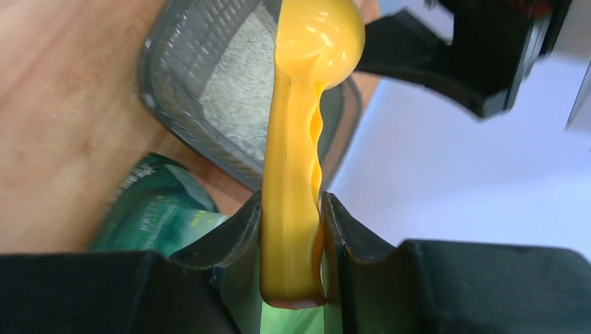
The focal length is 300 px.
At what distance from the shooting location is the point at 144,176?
0.330 meters

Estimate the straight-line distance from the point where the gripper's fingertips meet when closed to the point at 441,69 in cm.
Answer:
11.6

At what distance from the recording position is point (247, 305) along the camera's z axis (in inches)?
3.47

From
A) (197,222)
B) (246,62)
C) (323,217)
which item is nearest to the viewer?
(323,217)

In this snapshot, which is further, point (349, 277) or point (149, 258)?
point (349, 277)

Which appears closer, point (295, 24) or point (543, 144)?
point (295, 24)

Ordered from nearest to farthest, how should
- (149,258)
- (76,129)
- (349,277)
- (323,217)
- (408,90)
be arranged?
(149,258), (349,277), (323,217), (76,129), (408,90)

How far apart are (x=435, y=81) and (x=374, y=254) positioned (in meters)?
0.137

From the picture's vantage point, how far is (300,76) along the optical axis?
0.146 metres

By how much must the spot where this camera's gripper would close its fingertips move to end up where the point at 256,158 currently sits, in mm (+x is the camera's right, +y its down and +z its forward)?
(-55, -29, 366)

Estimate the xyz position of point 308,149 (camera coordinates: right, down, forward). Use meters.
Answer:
(0.007, -0.006, 0.126)

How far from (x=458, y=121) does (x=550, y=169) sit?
0.198 m

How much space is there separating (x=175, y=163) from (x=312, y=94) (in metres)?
0.293

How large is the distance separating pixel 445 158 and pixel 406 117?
0.149 metres

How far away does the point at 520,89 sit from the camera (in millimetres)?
654

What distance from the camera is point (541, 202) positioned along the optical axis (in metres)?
0.550

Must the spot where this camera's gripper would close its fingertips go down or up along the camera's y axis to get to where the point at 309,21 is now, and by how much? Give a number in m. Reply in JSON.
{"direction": "up", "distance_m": 0.091}

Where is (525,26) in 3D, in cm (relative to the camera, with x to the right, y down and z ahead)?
(9.8, -5.8, 12.4)

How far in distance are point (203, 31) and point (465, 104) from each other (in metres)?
0.262

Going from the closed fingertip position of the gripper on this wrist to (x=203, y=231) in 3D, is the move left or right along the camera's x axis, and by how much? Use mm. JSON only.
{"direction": "left", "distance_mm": 72}

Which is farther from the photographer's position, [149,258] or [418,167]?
[418,167]

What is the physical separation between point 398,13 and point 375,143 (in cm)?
58.6

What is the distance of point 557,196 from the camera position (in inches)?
21.39

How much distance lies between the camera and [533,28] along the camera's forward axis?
0.399 feet

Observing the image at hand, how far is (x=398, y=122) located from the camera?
0.763 meters

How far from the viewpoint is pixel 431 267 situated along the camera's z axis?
33 mm

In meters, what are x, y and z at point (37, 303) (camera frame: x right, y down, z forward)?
(-0.027, 0.014, 0.031)
